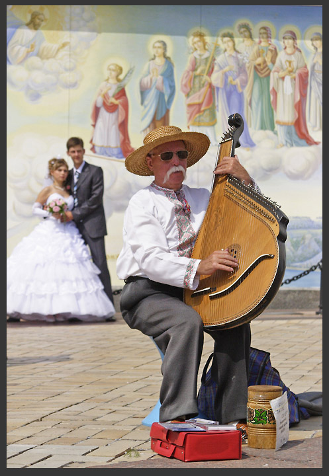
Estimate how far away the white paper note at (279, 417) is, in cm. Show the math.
Edges: (285, 392), (276, 450)
Physical size ≈ 29.8 cm
Size in pixels = √((285 − 276)² + (450 − 392)²) = 59 px
Focal length ≈ 840 px
Distance = focal length × physical size ÷ size in pixels = 840 × 29.8 ÷ 59 = 424.3 cm
